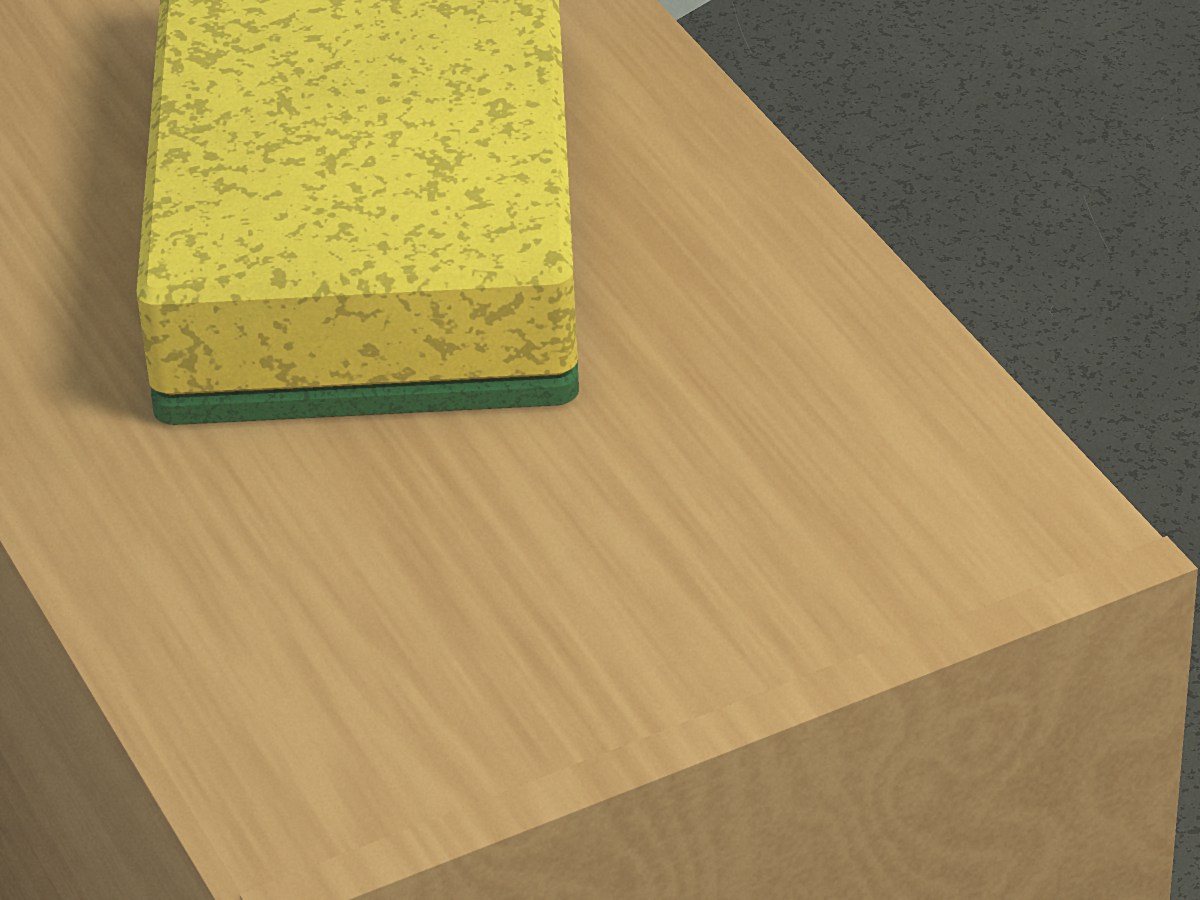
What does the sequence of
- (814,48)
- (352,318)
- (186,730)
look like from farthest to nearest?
(814,48)
(352,318)
(186,730)

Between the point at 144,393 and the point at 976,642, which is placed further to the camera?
the point at 144,393

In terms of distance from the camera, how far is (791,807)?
63.8cm

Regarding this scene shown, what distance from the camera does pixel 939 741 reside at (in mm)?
646

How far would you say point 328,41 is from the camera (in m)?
0.723

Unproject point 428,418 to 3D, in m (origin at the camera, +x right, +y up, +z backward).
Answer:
(-0.029, 0.005, -0.687)

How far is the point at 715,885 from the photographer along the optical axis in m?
0.641

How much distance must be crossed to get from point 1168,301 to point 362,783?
752 millimetres

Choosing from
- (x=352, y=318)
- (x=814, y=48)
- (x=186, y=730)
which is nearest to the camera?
(x=186, y=730)

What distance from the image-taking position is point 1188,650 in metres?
0.662

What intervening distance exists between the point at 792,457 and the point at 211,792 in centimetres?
12.0

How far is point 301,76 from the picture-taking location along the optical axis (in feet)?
2.345

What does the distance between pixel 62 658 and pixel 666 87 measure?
0.589ft

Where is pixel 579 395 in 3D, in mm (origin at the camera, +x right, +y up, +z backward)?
(-4, 9, -690)

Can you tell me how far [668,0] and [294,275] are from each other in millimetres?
2153

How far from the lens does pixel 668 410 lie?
68.7 cm

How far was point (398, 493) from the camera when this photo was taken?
67.3cm

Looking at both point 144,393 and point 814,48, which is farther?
point 814,48

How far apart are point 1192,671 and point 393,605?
1.922 feet

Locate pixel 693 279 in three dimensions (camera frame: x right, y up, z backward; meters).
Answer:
(0.017, 0.030, -0.714)

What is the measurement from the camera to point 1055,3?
4.805 ft

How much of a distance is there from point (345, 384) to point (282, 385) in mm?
11
